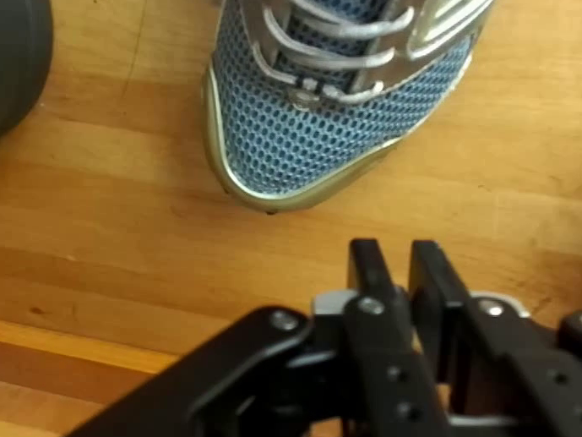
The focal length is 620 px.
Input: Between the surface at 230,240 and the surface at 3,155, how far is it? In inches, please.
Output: It comes to 5.5 inches.
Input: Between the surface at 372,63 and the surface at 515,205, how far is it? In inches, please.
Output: It comes to 5.6 inches.
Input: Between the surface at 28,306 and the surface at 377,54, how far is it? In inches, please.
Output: It comes to 12.6 inches.
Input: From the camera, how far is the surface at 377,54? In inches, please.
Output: Approximately 8.2 inches.
